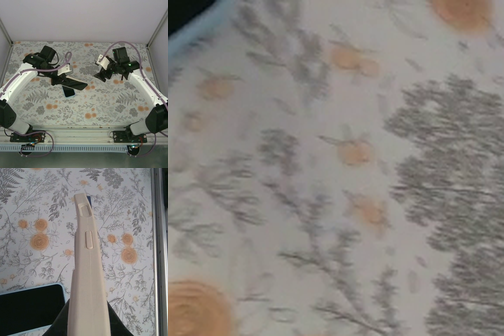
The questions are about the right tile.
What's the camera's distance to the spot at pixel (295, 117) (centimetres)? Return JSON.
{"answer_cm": 33.8}
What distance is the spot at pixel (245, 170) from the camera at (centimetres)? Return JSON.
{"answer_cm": 32.6}
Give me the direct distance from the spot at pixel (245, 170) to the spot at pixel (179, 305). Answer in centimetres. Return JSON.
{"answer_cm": 6.4}
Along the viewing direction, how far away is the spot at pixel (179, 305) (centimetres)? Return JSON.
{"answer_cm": 30.3}
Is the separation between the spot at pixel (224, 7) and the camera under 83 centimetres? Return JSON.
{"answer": true}
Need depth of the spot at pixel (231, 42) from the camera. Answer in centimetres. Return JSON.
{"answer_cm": 34.4}
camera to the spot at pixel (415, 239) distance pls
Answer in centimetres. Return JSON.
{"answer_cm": 32.8}
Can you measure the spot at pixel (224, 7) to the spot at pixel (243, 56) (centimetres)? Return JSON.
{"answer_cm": 2.4}
